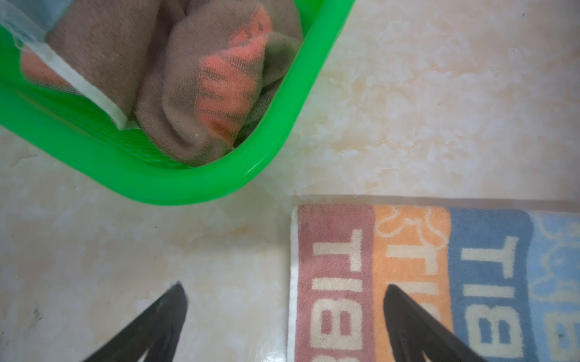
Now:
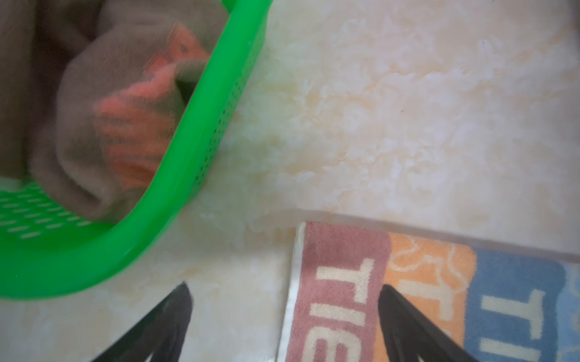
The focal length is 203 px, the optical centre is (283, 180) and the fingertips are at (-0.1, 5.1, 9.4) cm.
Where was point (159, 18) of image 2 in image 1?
out of view
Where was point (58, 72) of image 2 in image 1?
[167, 32]
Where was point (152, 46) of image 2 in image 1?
[239, 20]
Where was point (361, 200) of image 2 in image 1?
[400, 179]
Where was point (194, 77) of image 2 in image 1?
[275, 49]
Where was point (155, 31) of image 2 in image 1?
[244, 7]
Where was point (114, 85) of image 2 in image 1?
[208, 48]
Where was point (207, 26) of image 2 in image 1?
[276, 11]
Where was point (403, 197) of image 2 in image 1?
[437, 179]
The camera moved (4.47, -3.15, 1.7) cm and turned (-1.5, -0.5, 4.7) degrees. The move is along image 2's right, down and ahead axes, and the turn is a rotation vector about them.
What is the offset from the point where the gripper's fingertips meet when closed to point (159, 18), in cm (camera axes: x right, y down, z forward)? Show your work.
Match in image 1: out of view, so can't triangulate
Depth by eye: about 13.8 cm
Right of the camera: about -8.4 cm
Down from the camera: about -10.3 cm
From the fingertips = (right, down, depth) - fingertips = (-8.4, -10.3, 13.8) - (-0.1, 5.1, 9.4) = (-8.3, -15.4, 4.4) cm
Would the fingertips close on that exact spot? no
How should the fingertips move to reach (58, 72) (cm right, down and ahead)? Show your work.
Match in image 1: (167, 32)
Lens distortion: small
Without the rotation = (167, 32) rotated by (1.5, 0.5, -4.7) degrees = (155, 35)
Shift in x = 155 - 58 = 97 px
Pixels from centre = 155 - 283 = -128 px
Depth = (focal length * move right - pixels from centre * move ahead) / shift = (203 * 4.47 - (-128) * 1.7) / 97 = (907.41 - (-217.6)) / 97 = 1125.01 / 97 = 11.6 cm
Right of the camera: about -12.8 cm
Down from the camera: about -5.7 cm
From the fingertips = (right, down, depth) - fingertips = (-12.8, -5.7, 11.6) - (-0.1, 5.1, 9.4) = (-12.7, -10.8, 2.2) cm
Would the fingertips close on that exact spot? no
